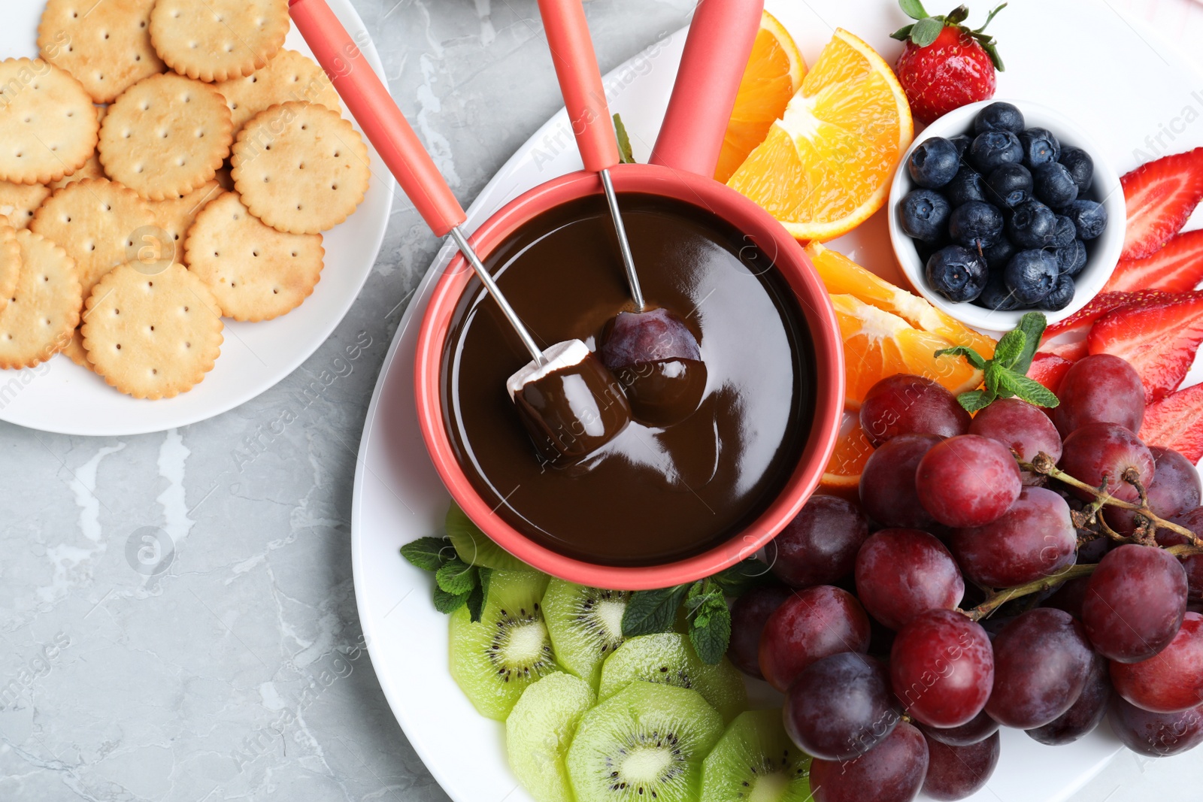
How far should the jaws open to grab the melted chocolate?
The width across the melted chocolate works out to 10.0 cm.
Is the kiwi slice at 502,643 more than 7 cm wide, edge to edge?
no
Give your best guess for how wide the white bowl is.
A gripper closing on the white bowl needs an opening of about 7.2 cm.
